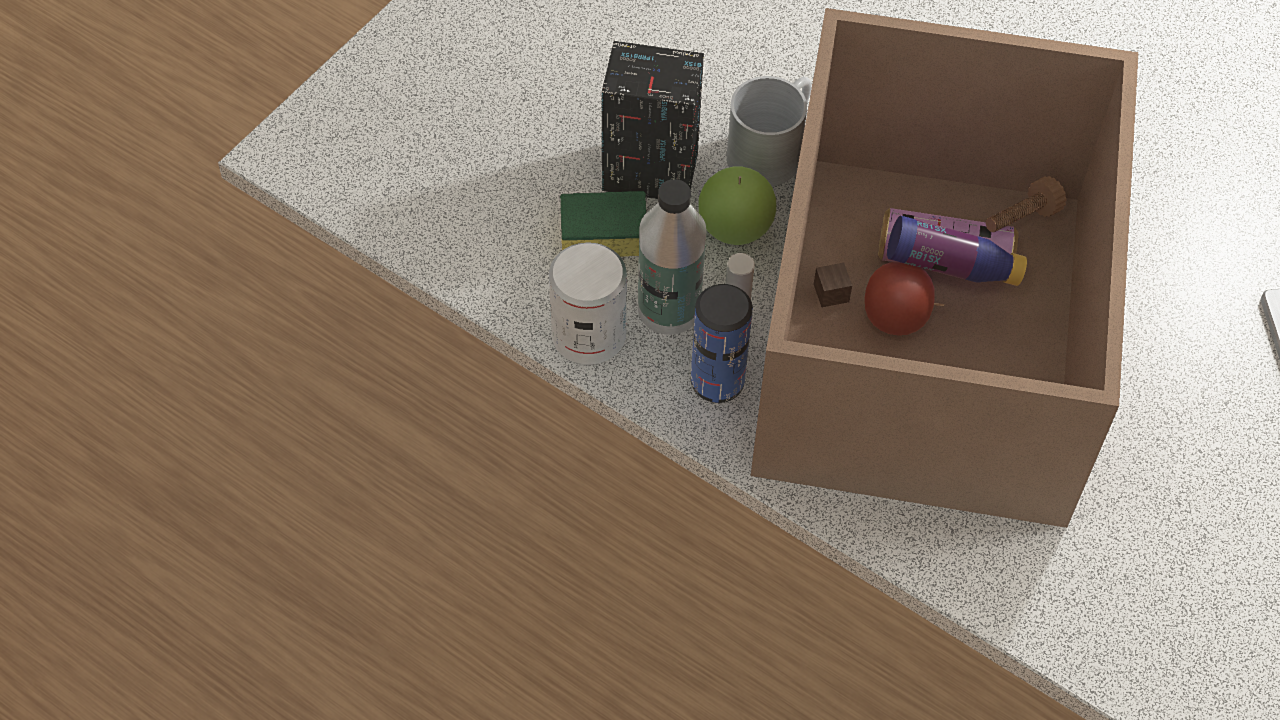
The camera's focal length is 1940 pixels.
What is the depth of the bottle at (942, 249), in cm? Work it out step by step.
Real size ~ 13.6 cm
Edge pixels: (890, 236), (1024, 271)
Size in pixels = sqrt((1024 - 890)**2 + (271 - 236)**2) = 138 px
Distance from the camera = focal length * real size / size in pixels = 1940 * 13.6 / 138 = 191.2 cm
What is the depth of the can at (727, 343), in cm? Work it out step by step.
Real size ~ 5.2 cm
Edge pixels: (693, 341), (748, 345)
Size in pixels = sqrt((748 - 693)**2 + (345 - 341)**2) = 55 px
Distance from the camera = focal length * real size / size in pixels = 1940 * 5.2 / 55 = 183.4 cm
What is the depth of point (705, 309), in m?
1.78
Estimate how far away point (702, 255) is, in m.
1.84
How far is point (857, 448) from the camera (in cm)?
176.1
